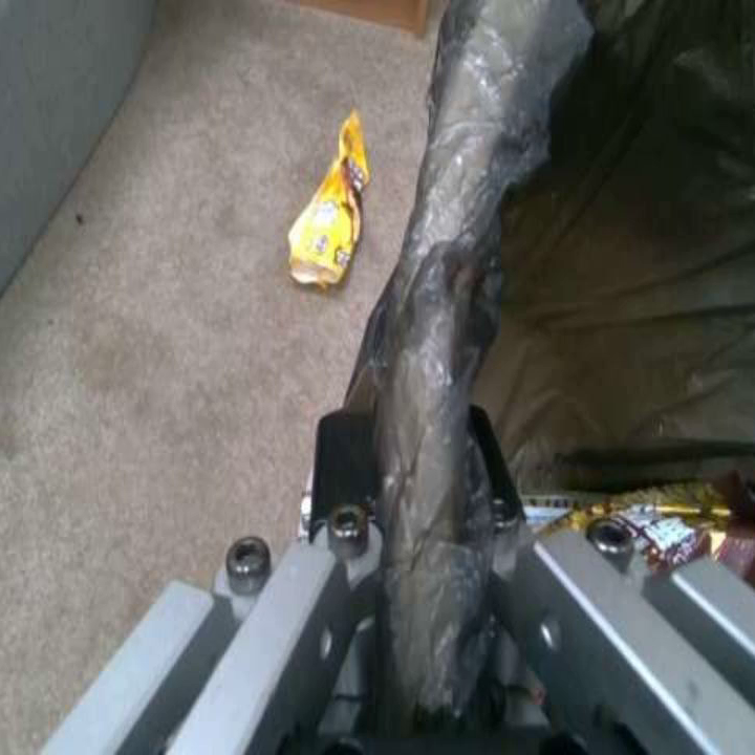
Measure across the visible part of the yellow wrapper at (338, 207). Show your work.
Physical size ≈ 16.3 cm
Edges: (302, 282), (365, 153)
Size in the image = √((365 - 302)² + (282 - 153)²) = 144 px
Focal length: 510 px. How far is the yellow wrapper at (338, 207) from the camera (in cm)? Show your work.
Depth = focal length × physical size / size in the image = 510 × 16.3 / 144 = 57.7 cm
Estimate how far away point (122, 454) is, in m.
0.469
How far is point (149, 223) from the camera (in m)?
0.592
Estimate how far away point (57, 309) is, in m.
0.529
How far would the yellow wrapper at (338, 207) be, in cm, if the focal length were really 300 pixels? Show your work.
Depth = focal length × physical size / size in the image = 300 × 16.3 / 144 = 34.0 cm
